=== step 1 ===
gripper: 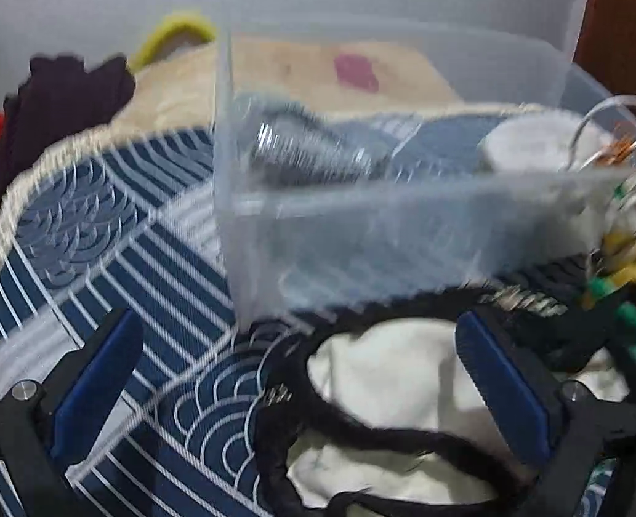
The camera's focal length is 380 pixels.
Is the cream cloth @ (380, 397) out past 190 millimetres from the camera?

nope

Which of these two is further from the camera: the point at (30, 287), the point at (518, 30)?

point at (518, 30)

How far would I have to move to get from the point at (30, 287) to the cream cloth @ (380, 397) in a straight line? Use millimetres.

169

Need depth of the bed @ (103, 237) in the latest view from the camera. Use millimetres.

175

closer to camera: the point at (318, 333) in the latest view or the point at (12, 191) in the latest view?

point at (318, 333) in the latest view

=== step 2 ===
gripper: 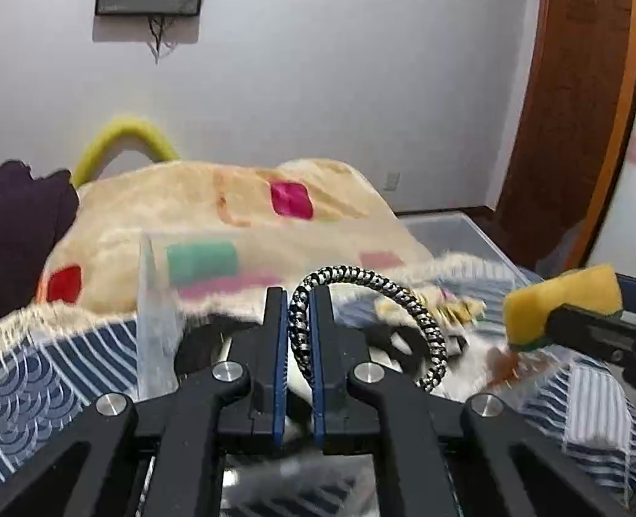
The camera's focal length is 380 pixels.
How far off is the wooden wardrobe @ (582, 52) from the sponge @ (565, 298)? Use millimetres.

2156

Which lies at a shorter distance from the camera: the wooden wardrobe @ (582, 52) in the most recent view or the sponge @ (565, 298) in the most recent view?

sponge

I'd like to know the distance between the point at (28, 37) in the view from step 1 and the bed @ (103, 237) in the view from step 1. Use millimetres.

1546

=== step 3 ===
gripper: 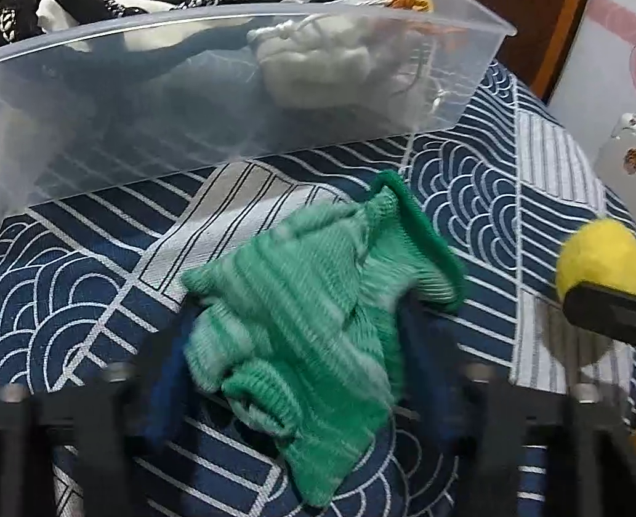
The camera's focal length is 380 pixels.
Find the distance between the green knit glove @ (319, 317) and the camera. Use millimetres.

99

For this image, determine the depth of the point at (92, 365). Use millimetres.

106

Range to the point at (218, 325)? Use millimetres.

101

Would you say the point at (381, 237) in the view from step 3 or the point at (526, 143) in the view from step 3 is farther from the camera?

point at (526, 143) in the view from step 3

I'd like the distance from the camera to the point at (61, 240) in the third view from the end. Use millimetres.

170

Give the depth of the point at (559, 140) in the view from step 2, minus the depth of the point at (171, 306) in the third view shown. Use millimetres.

1613

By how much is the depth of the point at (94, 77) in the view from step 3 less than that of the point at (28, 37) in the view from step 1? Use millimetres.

878

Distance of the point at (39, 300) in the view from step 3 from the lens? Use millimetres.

109

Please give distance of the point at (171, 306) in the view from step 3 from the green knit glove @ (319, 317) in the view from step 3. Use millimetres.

56

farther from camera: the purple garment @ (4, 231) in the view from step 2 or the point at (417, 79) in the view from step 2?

point at (417, 79) in the view from step 2

